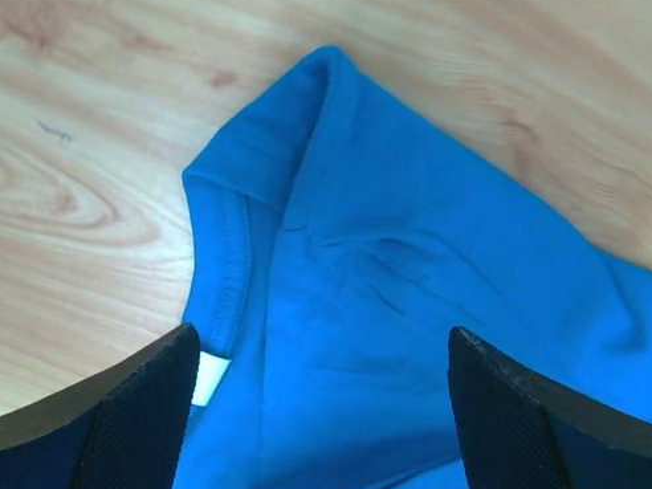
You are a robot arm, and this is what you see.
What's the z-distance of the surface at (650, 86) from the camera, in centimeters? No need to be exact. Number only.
19
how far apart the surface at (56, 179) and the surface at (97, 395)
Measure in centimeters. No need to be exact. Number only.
14
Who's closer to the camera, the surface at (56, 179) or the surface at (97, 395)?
surface at (97, 395)
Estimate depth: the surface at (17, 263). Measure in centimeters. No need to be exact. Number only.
21
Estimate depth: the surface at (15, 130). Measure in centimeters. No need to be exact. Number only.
19
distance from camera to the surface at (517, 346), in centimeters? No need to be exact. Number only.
21
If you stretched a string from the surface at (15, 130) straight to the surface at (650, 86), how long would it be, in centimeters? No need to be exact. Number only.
24
